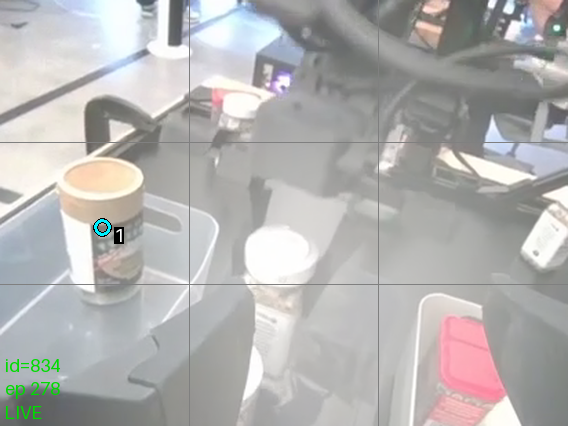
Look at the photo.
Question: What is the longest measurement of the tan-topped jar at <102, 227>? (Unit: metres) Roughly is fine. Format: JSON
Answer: {"value_m": 0.13}

